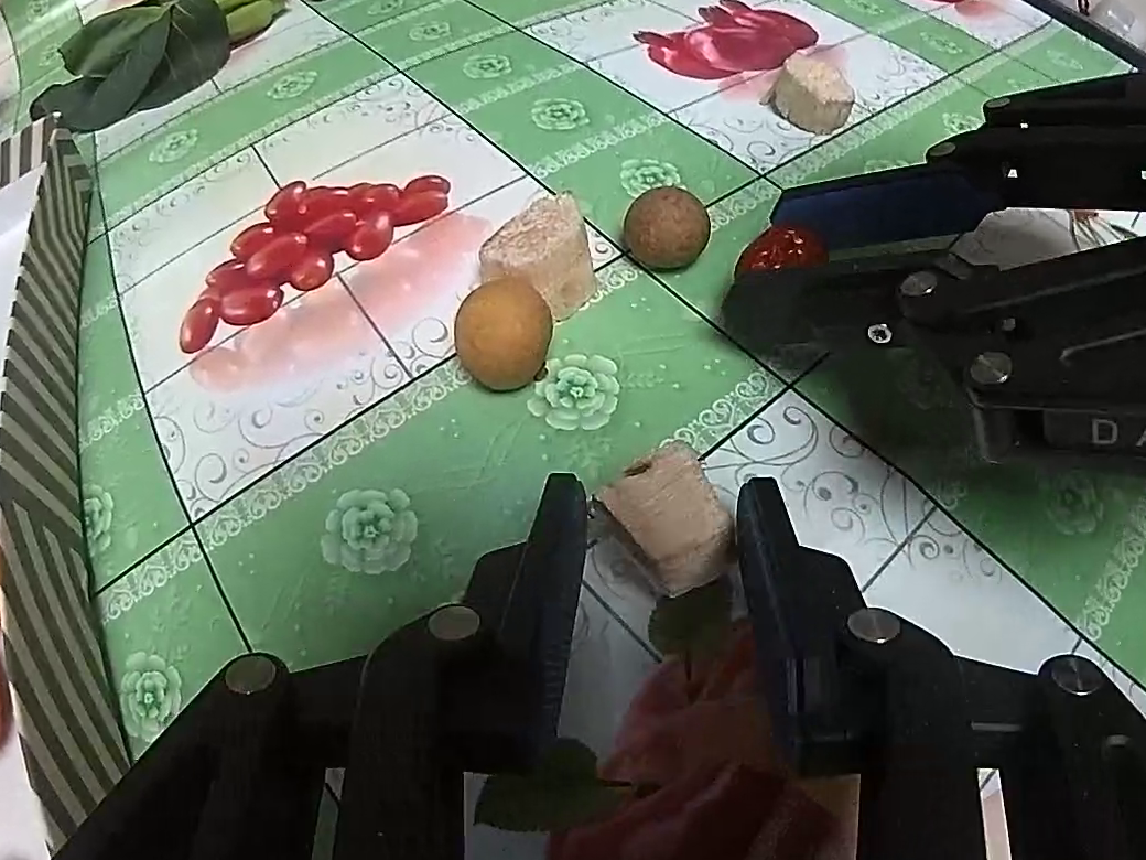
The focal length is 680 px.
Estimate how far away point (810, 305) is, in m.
0.14
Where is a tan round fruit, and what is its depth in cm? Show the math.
Position in the image: (504, 322)
Edge pixels: (503, 278), (503, 390)
Apparent size = 390 - 278 = 112 px
Actual size ~ 2.4 cm
Depth = focal length * actual size / apparent size = 680 * 2.4 / 112 = 14.6 cm
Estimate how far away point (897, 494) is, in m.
0.14
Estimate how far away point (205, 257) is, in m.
0.17
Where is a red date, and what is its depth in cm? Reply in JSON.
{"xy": [247, 308], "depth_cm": 15.9}
